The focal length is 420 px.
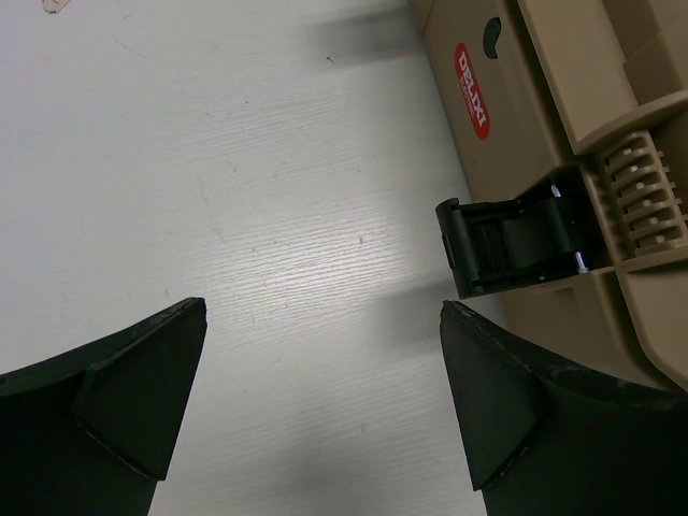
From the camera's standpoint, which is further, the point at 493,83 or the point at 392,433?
the point at 392,433

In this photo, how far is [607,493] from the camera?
0.062 meters

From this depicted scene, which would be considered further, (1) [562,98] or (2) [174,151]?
(2) [174,151]

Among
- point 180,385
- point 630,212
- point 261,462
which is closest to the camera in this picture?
point 180,385

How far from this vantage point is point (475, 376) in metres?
0.112

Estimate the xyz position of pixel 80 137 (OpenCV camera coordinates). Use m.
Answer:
(-0.227, -0.111, 0.370)

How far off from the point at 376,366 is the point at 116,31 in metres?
0.388

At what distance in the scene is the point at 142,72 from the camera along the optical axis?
0.385m

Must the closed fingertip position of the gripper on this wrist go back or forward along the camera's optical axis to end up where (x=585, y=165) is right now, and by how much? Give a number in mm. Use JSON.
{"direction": "forward", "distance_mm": 43}

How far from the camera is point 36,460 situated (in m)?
0.068

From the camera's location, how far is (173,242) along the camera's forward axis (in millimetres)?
354

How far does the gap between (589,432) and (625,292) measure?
14.4 centimetres

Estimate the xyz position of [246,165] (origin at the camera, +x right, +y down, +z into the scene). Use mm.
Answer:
(-79, -85, 371)

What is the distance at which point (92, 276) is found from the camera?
0.346m

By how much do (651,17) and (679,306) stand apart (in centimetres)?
11.9

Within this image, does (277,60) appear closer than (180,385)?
No

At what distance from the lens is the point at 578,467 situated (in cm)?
6.6

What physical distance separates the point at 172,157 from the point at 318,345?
0.681 ft

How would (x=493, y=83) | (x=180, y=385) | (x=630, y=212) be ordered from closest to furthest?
(x=180, y=385), (x=630, y=212), (x=493, y=83)

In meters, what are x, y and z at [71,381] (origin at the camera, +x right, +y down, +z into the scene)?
(-0.049, 0.022, 0.078)

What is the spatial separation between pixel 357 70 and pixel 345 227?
0.154m

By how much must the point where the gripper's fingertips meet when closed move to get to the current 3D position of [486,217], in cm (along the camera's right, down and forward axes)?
(8.7, -4.1, 8.0)

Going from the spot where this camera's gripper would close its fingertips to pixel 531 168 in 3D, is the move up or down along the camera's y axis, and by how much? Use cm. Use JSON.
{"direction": "up", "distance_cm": 6.6}

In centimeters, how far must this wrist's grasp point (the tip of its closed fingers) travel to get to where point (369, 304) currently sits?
20.5

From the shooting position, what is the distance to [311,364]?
34.0 cm

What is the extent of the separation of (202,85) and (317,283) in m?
0.212

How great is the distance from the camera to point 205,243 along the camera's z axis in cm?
35.5
